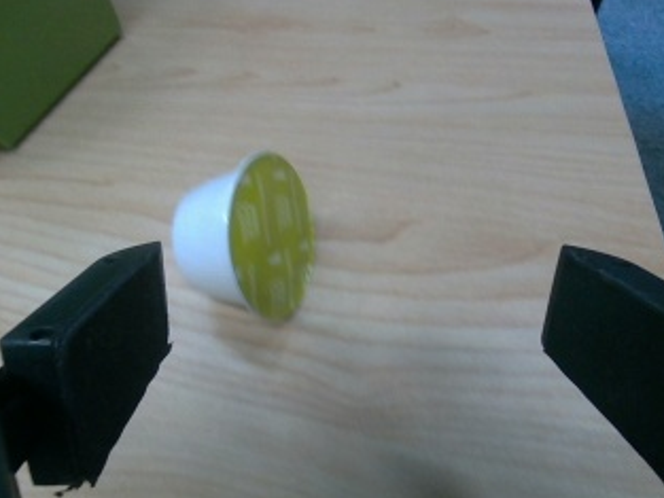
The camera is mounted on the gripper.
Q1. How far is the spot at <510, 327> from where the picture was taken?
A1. Approximately 15.6 centimetres

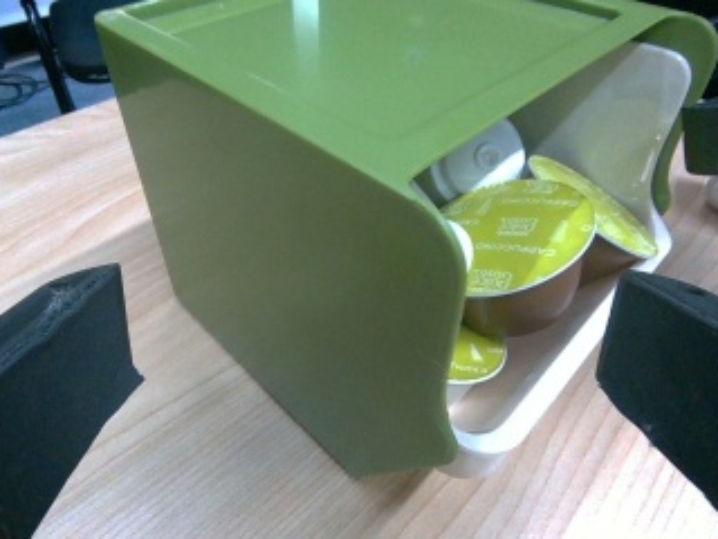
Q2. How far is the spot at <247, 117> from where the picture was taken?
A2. Approximately 10.9 centimetres

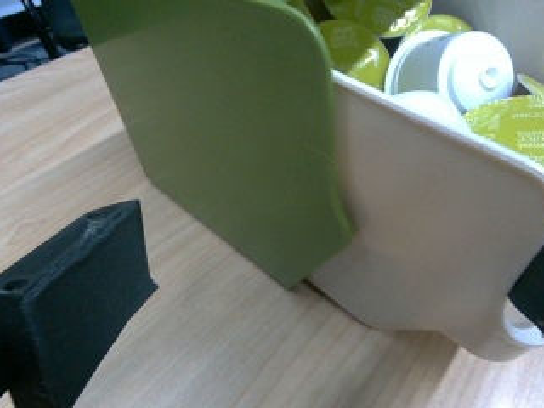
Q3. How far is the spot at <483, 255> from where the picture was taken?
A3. Approximately 7.8 centimetres

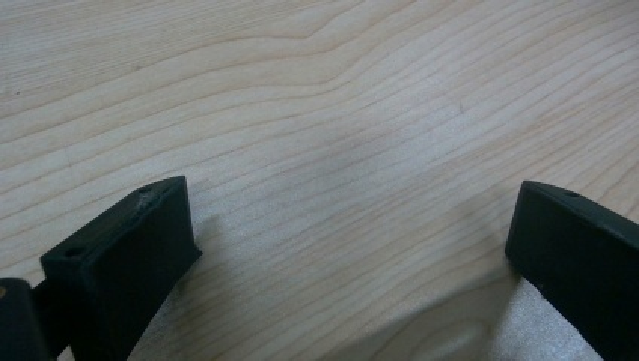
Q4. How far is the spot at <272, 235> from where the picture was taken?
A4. Approximately 9.8 centimetres

